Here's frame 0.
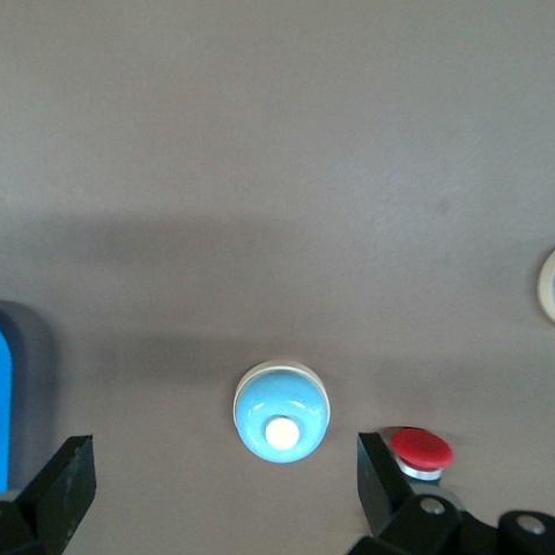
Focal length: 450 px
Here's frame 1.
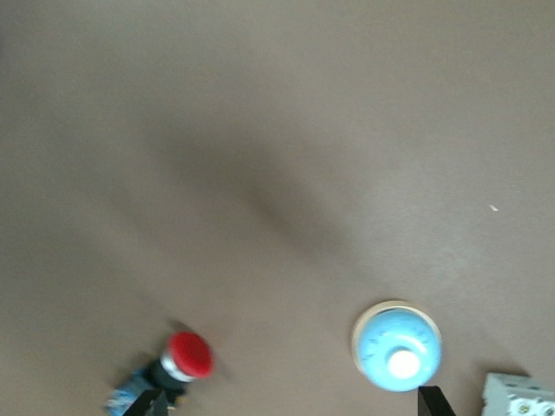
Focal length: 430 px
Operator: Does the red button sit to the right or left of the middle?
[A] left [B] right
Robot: A
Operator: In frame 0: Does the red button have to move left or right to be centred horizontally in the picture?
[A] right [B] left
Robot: B
